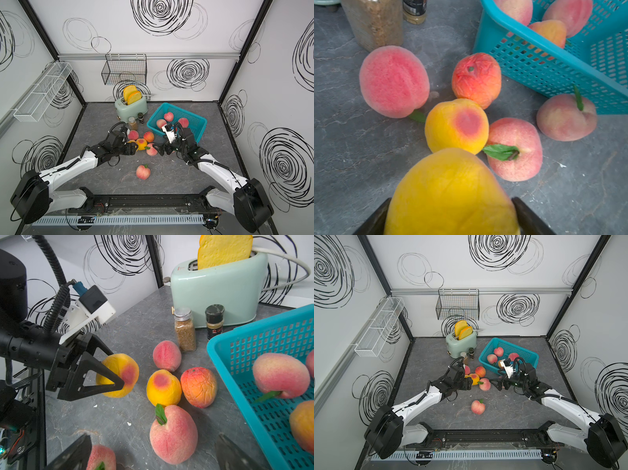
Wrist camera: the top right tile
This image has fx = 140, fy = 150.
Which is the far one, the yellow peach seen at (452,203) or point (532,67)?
point (532,67)
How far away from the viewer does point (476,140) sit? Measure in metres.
roughly 0.157m
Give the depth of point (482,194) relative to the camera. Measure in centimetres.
roughly 7.2cm
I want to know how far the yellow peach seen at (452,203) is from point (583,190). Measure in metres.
roughly 0.338m
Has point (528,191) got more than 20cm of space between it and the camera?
yes
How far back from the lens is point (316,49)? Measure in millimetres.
roughly 162mm
